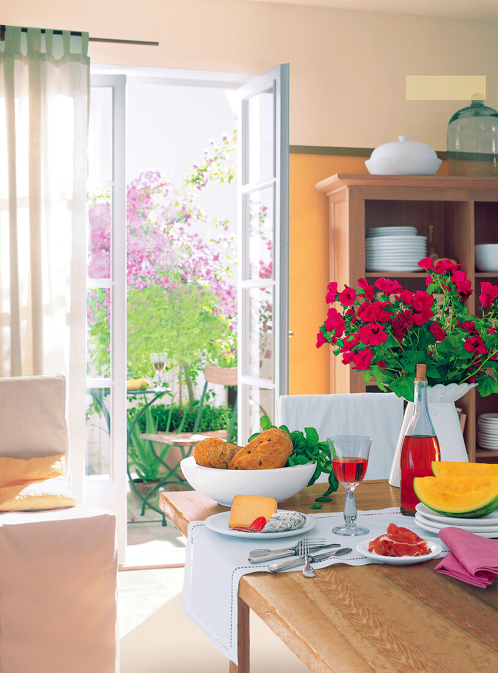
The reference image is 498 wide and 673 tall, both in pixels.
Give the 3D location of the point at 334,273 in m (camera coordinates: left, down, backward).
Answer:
(-0.44, -0.32, -3.54)

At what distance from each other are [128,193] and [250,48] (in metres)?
2.65

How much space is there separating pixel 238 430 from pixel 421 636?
2.85 m

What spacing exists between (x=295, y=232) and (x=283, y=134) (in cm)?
58

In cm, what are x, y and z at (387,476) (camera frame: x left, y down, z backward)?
(-41, 42, -205)

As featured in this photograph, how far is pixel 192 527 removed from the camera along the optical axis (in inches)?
49.9

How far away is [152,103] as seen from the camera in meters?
5.86

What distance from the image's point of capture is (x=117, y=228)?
3393 millimetres

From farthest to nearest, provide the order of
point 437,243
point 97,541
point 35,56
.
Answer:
point 437,243, point 35,56, point 97,541

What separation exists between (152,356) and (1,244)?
1.87m

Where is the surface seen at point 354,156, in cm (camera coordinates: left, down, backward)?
(-56, -96, -367)

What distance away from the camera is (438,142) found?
12.3ft

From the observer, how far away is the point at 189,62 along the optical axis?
3.44 metres

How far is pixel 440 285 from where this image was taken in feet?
4.94

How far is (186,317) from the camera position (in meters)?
5.96

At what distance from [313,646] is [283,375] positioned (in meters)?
2.42

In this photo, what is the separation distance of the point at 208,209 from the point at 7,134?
3.12m

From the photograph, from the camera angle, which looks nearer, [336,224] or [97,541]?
[97,541]

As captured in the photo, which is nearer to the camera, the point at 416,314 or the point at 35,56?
the point at 416,314

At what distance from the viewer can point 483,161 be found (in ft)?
11.6

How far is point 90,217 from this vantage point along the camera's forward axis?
340cm

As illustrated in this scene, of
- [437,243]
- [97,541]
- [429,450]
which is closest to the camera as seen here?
[429,450]

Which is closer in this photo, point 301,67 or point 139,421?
point 301,67
